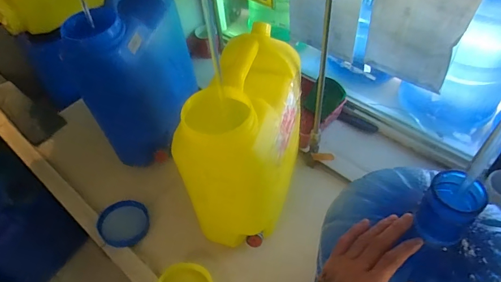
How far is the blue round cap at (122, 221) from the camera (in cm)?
91.0
